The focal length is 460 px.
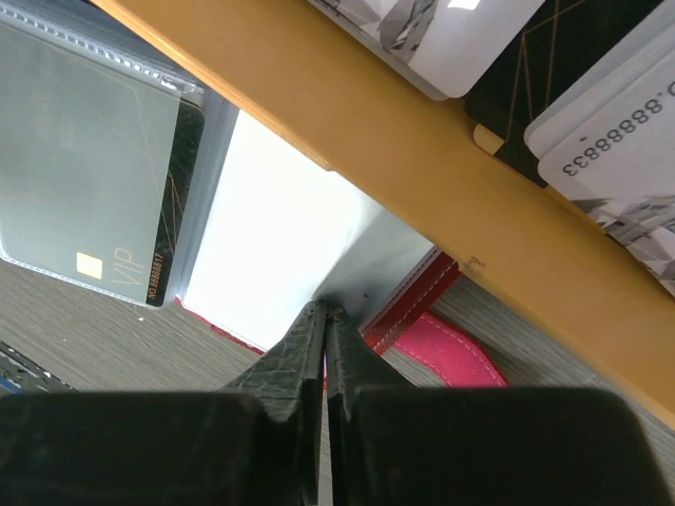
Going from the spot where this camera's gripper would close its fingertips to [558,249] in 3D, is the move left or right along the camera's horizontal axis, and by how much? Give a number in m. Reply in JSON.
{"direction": "right", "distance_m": 0.045}

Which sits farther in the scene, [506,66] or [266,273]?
[266,273]

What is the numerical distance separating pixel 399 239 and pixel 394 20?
0.056 m

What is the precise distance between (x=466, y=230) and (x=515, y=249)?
10 millimetres

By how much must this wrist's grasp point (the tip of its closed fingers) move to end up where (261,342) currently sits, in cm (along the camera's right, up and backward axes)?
(-2.4, -1.3, -1.8)

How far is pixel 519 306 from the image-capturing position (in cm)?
7.0

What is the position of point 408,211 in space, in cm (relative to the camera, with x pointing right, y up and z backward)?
(1.1, 0.6, -6.8)

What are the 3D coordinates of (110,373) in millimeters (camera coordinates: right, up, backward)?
(-128, -68, -254)

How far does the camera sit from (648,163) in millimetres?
79

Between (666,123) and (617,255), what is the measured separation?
3.0 cm

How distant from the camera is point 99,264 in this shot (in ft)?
0.479

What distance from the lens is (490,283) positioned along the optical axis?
0.070m

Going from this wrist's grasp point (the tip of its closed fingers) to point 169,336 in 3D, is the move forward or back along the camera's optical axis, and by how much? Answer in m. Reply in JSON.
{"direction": "forward", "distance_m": 0.056}

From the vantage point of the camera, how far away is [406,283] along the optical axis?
12.9cm

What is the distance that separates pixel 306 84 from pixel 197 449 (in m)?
0.058

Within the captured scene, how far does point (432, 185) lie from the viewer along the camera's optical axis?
0.075 meters

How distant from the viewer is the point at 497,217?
0.261 feet

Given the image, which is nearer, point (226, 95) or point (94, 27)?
point (226, 95)

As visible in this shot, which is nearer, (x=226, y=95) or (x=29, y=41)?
(x=226, y=95)

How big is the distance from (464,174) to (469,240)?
0.016 m

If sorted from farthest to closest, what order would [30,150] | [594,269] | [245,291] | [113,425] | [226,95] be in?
[245,291], [30,150], [594,269], [226,95], [113,425]

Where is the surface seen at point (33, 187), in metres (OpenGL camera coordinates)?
(-0.087, 0.019, -0.129)

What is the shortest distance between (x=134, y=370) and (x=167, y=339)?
0.048 meters

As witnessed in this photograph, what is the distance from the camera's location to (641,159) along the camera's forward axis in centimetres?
7.9

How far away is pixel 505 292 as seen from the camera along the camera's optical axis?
7.0cm

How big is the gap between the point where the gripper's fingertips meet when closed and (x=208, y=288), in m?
0.041

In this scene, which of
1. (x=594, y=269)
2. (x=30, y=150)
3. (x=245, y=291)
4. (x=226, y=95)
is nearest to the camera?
(x=226, y=95)
